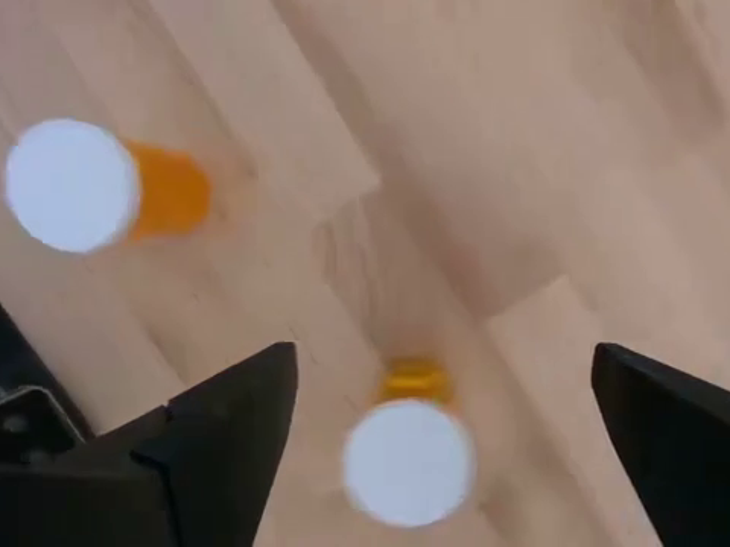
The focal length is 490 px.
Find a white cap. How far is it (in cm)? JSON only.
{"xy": [70, 167], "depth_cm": 16.5}
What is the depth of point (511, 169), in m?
0.217
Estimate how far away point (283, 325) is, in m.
0.234
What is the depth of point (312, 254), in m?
0.229
